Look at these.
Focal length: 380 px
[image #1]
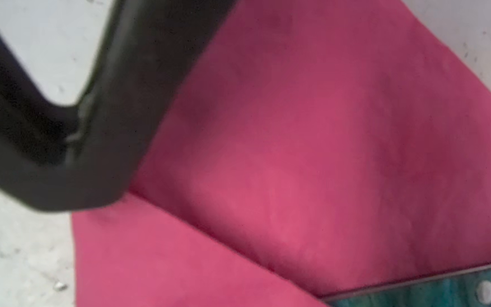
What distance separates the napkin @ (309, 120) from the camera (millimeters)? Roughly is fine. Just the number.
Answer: 110
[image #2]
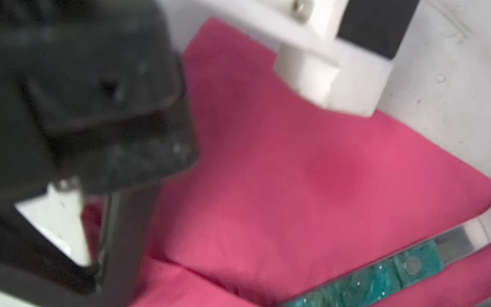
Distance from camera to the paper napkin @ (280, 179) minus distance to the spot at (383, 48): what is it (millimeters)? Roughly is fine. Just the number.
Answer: 39
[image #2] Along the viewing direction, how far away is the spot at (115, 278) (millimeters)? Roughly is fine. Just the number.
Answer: 131
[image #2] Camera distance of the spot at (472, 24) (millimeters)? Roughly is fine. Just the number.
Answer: 164
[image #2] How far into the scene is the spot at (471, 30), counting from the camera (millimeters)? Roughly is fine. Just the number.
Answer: 163
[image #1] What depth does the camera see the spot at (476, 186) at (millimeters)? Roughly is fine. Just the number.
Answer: 108
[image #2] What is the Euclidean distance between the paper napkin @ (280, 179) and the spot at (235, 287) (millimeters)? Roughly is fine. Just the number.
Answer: 41
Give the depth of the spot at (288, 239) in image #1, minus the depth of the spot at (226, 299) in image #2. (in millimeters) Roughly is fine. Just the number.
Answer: -34
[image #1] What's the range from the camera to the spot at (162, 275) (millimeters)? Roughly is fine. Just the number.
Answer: 99
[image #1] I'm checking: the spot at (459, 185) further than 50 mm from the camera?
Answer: Yes
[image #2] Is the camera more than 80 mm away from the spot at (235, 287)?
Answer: Yes
